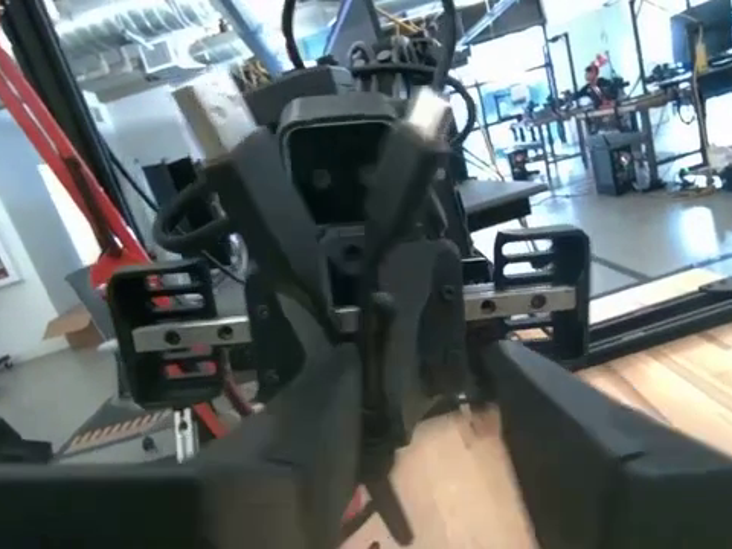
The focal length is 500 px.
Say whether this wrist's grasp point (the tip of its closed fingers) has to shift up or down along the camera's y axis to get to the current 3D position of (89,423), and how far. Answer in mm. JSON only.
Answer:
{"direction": "down", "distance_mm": 913}

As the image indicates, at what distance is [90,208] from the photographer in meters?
0.42

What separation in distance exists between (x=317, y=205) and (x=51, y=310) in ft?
18.23

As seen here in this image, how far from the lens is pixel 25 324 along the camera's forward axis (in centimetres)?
481.6

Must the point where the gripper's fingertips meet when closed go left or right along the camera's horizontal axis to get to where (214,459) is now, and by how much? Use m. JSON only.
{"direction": "left", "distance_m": 0.032}

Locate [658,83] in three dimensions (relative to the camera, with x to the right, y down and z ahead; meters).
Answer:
(2.556, -1.674, 4.213)

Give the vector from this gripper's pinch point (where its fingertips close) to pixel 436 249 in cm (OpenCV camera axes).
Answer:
(1.0, -2.8, 6.0)

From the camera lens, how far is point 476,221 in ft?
3.56

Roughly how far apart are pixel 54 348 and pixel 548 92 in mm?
5446

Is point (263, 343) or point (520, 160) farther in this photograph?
point (520, 160)

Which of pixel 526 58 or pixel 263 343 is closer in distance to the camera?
pixel 263 343

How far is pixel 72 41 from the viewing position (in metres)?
4.02

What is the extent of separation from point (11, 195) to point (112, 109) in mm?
1234

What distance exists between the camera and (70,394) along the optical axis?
3.76 metres

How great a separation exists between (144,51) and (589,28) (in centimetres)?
420.6

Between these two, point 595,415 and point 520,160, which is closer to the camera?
point 595,415

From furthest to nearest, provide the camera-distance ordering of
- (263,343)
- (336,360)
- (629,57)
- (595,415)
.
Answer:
(629,57), (263,343), (336,360), (595,415)

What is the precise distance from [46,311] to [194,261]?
18.221ft

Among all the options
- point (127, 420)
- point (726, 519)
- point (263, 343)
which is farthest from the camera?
point (127, 420)

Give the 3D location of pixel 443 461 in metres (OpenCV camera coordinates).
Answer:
(0.083, 0.199, 0.523)

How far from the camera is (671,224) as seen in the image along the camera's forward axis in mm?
3469

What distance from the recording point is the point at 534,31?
4675 mm

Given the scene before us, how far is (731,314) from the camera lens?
60.4cm

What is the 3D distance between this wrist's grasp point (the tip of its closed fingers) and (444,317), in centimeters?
6.7

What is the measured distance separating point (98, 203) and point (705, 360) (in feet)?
2.12

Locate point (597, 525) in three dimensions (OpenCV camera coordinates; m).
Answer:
(0.031, 0.034, 0.065)

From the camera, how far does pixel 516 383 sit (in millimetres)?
90
